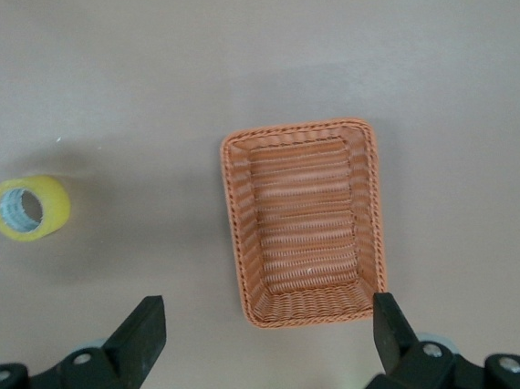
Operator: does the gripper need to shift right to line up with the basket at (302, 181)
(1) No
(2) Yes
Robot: (2)
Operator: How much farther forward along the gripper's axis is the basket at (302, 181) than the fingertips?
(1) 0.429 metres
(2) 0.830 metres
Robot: (1)
